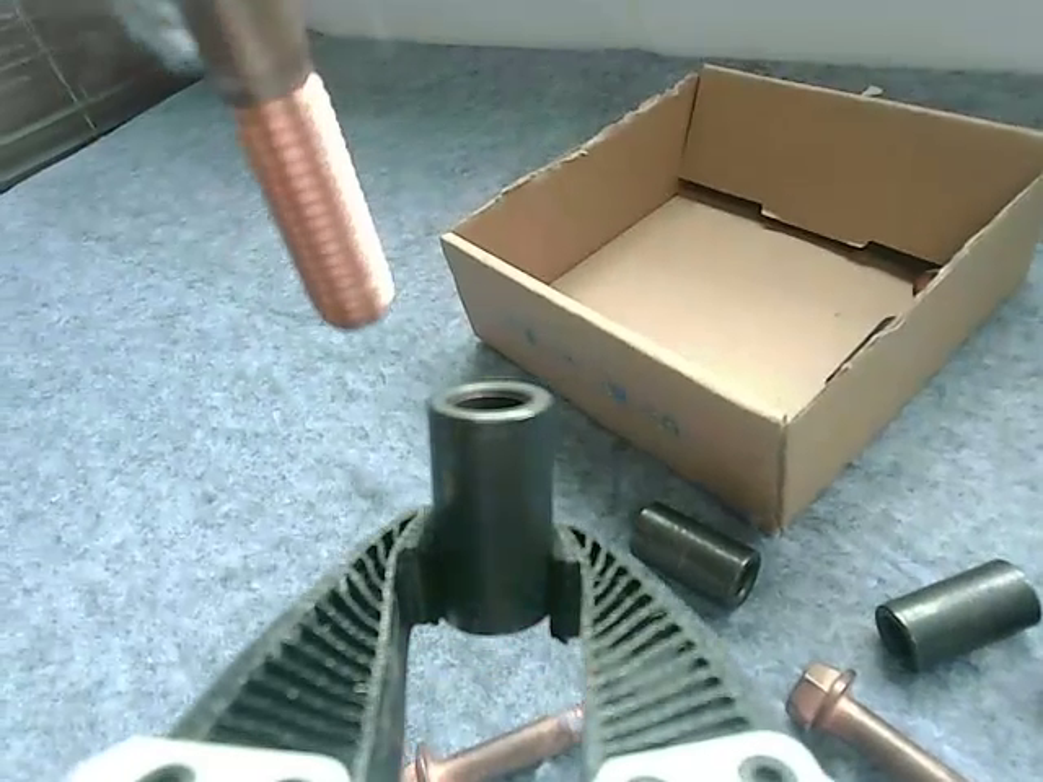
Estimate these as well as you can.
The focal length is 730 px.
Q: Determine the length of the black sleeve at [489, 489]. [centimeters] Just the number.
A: 4.0
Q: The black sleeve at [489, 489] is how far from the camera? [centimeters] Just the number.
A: 10.8
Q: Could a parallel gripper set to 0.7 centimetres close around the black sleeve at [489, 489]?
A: No.
